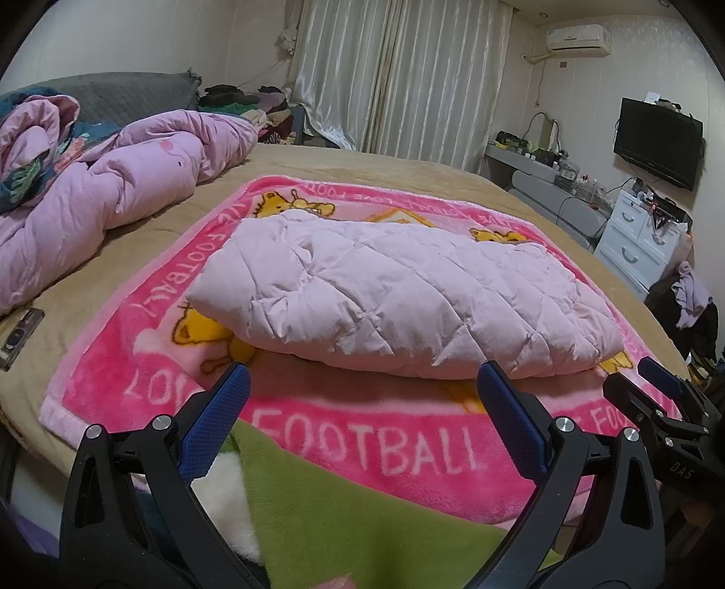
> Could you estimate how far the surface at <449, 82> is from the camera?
~2217 millimetres.
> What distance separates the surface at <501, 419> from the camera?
~86 millimetres.
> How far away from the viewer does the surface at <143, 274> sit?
~390 millimetres.
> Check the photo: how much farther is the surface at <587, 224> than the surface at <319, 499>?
~1242 millimetres.
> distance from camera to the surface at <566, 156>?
~1866 millimetres.
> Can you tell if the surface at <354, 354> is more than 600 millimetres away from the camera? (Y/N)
N.
